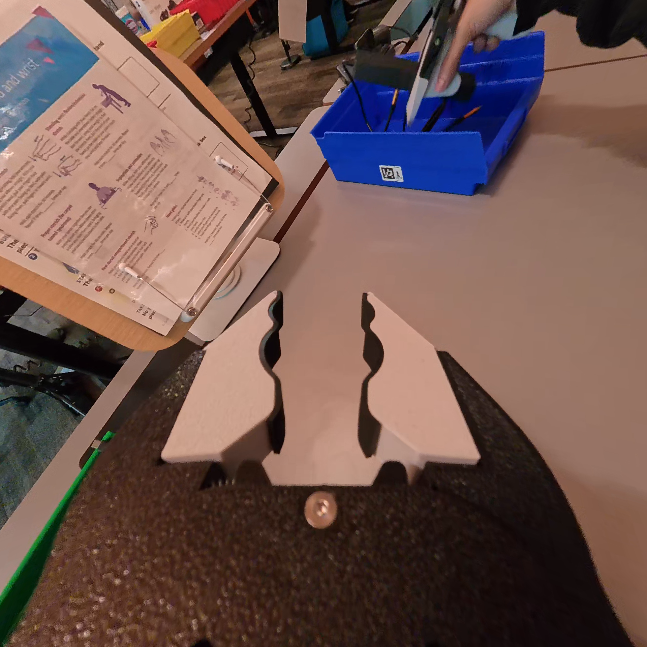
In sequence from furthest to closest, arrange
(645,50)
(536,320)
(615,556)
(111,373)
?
1. (111,373)
2. (645,50)
3. (536,320)
4. (615,556)

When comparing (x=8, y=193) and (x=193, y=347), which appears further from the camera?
(x=193, y=347)

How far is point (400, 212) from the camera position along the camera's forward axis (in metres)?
0.453

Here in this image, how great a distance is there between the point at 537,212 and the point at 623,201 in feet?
0.279

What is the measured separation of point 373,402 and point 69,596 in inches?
2.62

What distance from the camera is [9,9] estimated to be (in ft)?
0.885

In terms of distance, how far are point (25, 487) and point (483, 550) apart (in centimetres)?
233.4

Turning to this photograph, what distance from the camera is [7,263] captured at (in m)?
0.275

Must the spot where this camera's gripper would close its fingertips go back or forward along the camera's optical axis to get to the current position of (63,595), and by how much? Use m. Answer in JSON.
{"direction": "back", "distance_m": 0.110}

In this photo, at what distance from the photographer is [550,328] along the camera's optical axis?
0.296 m

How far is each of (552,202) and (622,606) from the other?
1.354 feet

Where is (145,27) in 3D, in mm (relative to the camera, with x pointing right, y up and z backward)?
(-1104, 1836, -1683)

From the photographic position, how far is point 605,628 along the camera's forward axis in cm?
4.1

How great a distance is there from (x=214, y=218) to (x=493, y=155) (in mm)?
389

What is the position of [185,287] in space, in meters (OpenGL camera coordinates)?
(-0.180, 0.047, -0.354)

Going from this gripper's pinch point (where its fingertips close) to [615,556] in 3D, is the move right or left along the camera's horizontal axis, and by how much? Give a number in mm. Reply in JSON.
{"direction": "right", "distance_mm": 224}

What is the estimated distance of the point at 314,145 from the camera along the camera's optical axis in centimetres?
65.0

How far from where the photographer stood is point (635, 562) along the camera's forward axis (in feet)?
0.669

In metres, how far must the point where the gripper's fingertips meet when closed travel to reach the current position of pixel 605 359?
0.304

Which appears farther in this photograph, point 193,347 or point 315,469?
point 193,347

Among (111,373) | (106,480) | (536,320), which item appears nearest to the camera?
(106,480)

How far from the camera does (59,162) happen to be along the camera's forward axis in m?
0.291

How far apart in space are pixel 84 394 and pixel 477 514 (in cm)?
218.3

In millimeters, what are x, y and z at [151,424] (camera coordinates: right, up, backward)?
(-44, -26, -69)

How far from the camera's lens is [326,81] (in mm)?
2486

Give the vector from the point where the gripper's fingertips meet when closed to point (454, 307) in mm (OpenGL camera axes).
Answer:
(166, 5, -192)
